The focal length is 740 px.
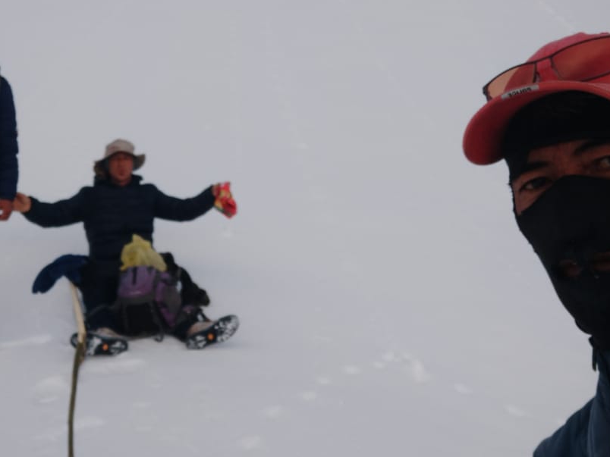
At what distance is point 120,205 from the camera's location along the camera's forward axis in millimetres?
4773

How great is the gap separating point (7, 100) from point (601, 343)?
344 cm

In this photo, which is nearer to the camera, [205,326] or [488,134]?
[488,134]

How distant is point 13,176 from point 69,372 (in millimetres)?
1102

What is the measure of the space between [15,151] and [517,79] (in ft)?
10.5

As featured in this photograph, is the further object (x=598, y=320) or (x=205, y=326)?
(x=205, y=326)

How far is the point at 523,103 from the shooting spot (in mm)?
1334

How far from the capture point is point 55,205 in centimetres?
467

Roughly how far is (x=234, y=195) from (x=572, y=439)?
5492 millimetres

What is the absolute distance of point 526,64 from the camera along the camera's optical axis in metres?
1.40

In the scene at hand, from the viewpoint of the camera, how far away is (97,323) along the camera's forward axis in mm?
4199

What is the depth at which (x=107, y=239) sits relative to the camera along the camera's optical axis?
4.71 meters

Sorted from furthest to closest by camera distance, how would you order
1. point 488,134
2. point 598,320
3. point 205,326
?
point 205,326, point 488,134, point 598,320

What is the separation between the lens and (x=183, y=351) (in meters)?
4.13

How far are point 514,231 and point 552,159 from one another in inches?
221

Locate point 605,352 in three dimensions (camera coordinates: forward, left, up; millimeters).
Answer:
(1247, -488, -201)

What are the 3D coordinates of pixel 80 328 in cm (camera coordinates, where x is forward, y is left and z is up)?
(319, 98, -43)

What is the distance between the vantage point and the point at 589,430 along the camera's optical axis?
1.31m

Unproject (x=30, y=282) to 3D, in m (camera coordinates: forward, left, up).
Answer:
(4.75, 1.78, -0.35)

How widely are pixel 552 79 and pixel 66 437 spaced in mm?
2405

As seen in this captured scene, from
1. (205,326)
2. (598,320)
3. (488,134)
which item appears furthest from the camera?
(205,326)

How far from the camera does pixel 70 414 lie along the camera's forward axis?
2.30 meters
